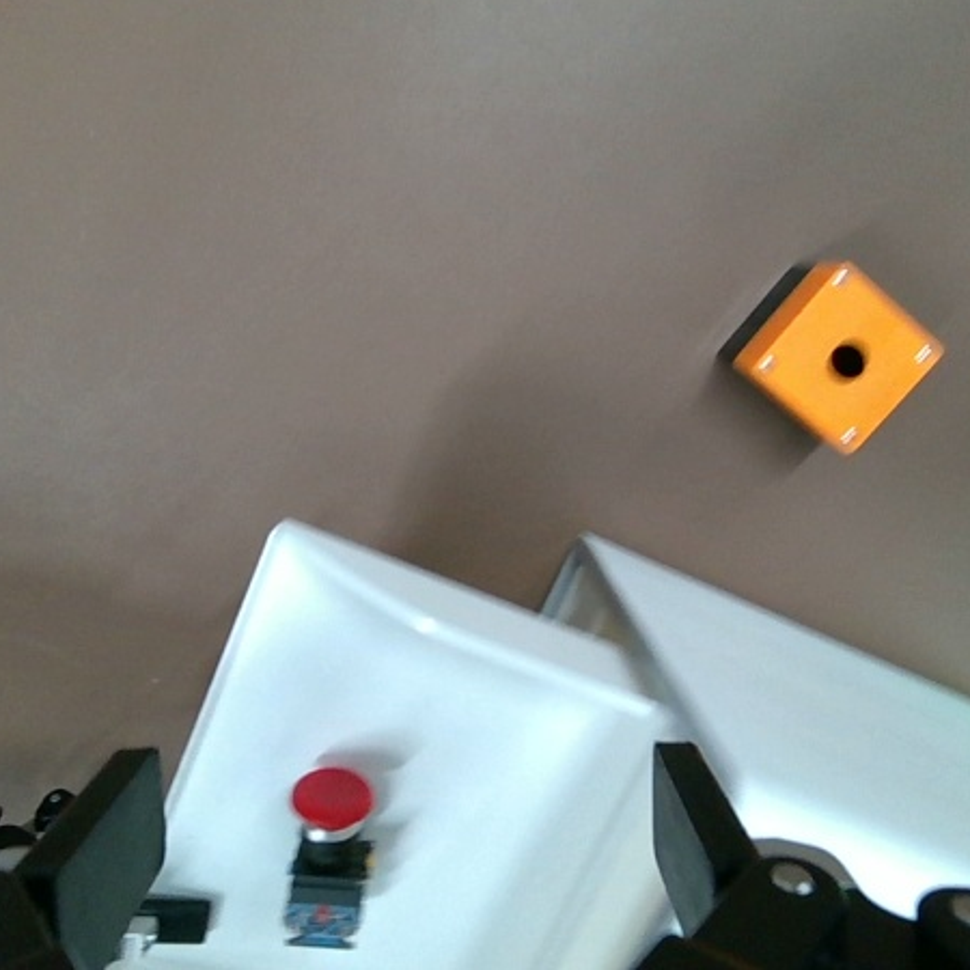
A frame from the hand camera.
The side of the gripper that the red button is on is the left.
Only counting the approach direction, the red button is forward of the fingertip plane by 7.9 inches.
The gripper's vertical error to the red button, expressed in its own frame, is 4.7 inches down.
